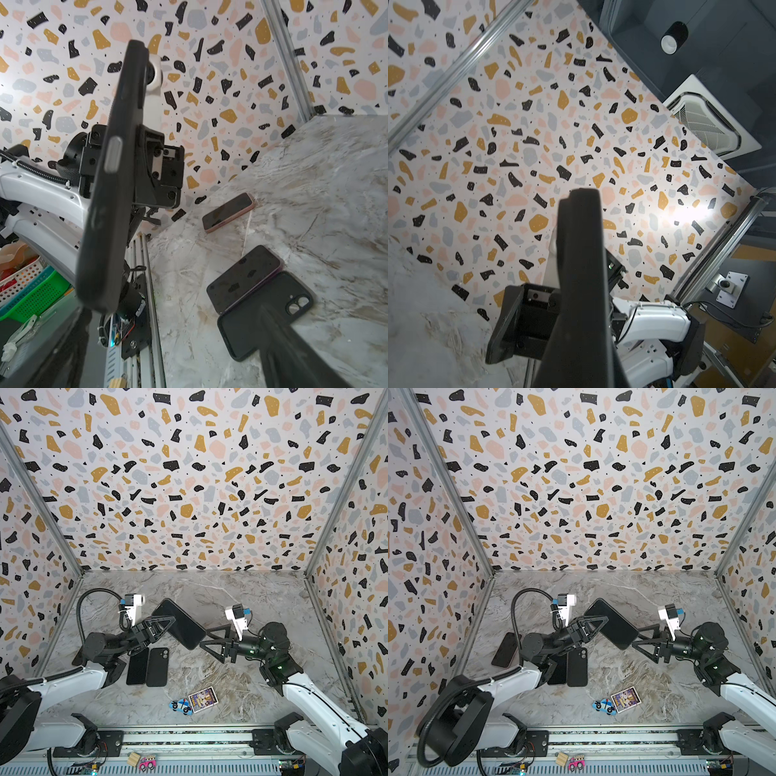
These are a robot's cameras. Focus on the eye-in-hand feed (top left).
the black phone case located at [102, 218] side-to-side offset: Left: 2.4 centimeters
